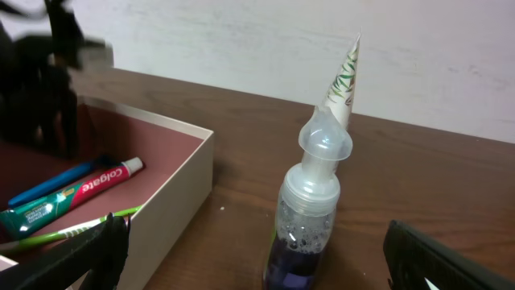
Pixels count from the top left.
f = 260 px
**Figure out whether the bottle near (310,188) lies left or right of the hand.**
right

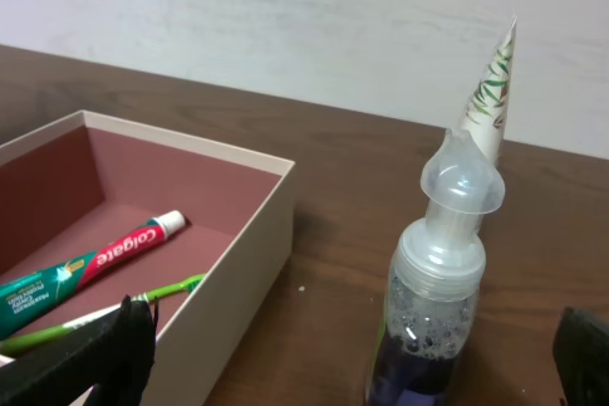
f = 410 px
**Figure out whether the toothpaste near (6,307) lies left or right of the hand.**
left

